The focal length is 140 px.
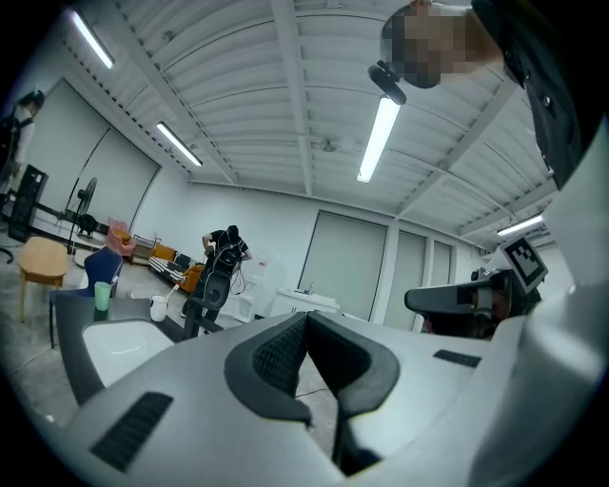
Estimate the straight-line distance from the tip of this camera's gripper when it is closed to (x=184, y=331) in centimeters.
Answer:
59.8

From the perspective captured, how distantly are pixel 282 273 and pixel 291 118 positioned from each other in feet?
8.708

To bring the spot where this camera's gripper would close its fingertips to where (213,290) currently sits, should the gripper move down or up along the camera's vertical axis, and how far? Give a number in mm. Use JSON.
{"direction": "down", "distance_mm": 527}

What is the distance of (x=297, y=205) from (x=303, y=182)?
1.836 ft

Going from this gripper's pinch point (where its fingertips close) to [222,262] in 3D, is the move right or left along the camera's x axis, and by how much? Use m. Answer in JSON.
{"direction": "left", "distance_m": 1.034}

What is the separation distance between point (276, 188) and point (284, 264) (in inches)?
66.32

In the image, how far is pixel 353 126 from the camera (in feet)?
4.630

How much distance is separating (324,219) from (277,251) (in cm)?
126.0

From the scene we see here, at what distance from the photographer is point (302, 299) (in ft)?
7.186

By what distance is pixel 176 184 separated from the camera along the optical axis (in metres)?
3.192

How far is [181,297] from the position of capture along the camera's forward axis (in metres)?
2.073

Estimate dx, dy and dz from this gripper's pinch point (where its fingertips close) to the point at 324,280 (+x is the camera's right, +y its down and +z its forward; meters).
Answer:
(0.401, 0.705, 2.777)

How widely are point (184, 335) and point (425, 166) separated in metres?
2.839

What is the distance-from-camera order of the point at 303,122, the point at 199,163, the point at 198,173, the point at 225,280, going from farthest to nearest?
the point at 198,173 > the point at 199,163 > the point at 225,280 > the point at 303,122

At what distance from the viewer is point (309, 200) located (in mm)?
3231

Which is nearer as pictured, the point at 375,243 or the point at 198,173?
the point at 375,243

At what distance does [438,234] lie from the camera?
2.684 m

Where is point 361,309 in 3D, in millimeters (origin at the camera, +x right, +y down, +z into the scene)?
(1170, 1366, 2694)

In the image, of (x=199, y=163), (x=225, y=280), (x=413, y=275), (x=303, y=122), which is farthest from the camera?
(x=413, y=275)

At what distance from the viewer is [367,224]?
304.9 centimetres

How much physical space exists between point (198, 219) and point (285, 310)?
10.660 ft

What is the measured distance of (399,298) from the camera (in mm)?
2621

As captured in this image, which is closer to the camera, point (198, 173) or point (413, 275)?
point (413, 275)

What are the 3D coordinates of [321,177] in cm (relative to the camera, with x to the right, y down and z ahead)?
(32.5, -125.4, 258.9)

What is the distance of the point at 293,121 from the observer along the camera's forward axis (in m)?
1.543

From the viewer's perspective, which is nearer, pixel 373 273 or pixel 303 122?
pixel 303 122

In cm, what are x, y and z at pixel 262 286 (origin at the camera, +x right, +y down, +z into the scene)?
(-82.6, 86.2, 272.1)
